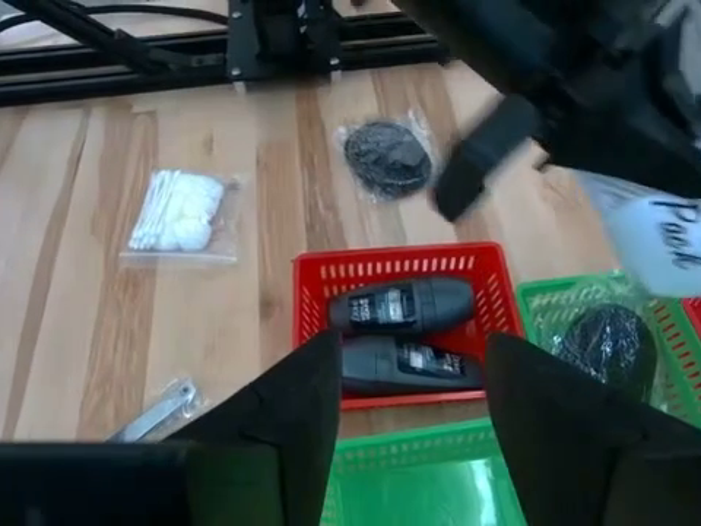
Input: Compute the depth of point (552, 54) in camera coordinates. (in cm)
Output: From where the picture was taken, point (552, 54) is about 18.6 cm away.
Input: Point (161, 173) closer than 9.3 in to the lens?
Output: no
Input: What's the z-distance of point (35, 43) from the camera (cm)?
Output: The distance between the lens and point (35, 43) is 57.6 cm.
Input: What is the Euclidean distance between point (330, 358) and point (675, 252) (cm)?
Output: The Euclidean distance from point (330, 358) to point (675, 252) measures 20.4 cm.
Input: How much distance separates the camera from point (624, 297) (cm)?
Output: Point (624, 297) lies at roughly 33.0 cm from the camera.
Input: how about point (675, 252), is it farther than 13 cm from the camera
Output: yes
